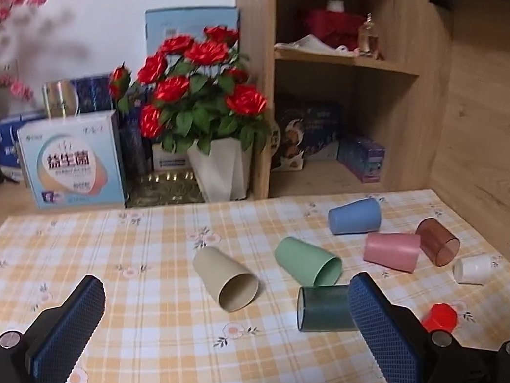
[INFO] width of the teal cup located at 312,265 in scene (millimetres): 66
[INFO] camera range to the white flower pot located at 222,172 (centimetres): 71
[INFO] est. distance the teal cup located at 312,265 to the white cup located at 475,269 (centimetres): 35
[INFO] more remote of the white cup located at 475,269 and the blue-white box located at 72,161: blue-white box
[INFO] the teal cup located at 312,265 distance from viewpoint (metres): 0.44
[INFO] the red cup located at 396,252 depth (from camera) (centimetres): 48
